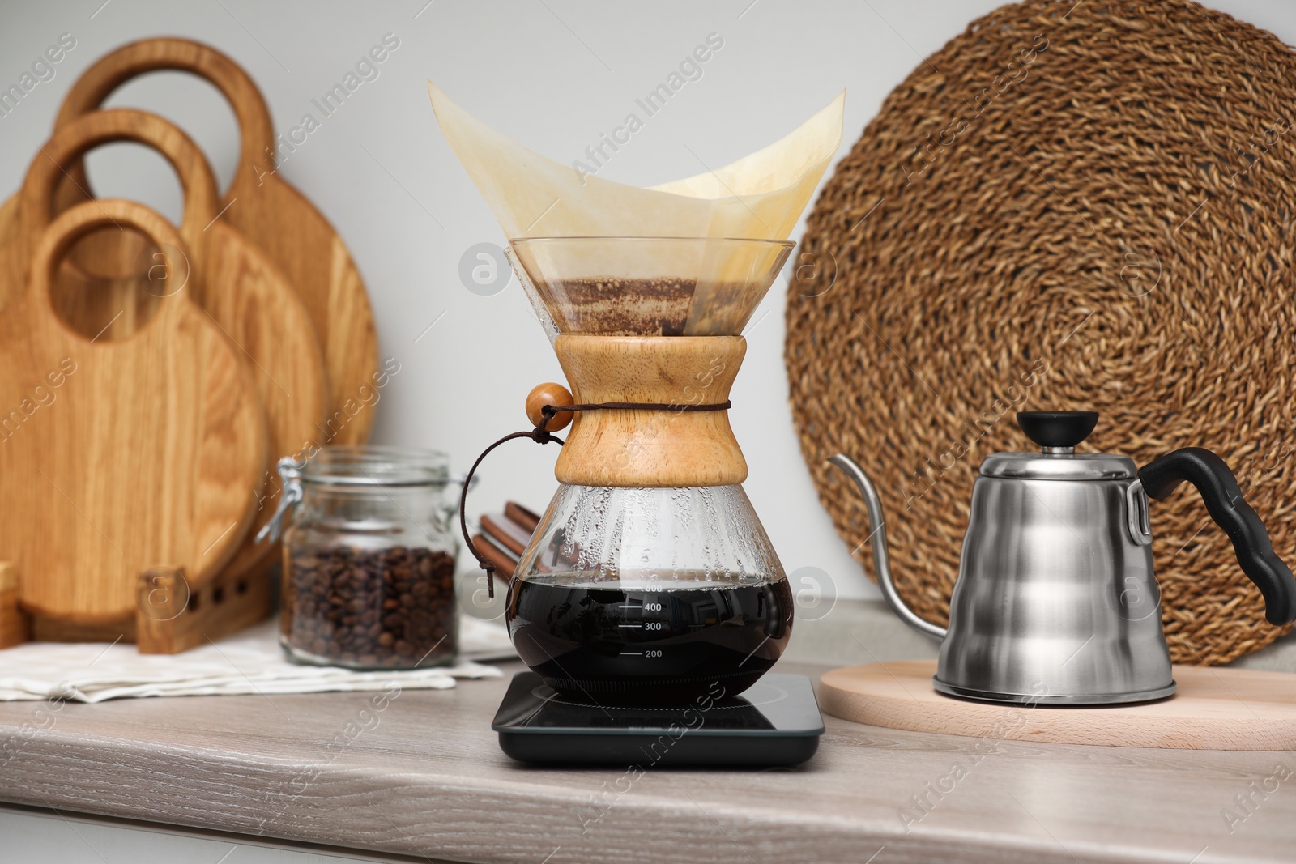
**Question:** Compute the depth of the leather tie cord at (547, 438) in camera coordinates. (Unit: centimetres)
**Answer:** 87.0cm.

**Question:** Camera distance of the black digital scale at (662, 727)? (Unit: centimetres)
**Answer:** The depth is 80.9cm.

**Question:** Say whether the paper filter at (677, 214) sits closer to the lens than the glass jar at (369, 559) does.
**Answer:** Yes.

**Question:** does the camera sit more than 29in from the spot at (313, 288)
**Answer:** Yes.

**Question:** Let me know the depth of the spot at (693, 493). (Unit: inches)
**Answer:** Approximately 33.2in.

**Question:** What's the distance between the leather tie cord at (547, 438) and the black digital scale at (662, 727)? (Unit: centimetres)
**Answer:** Somewhere around 15.0cm.

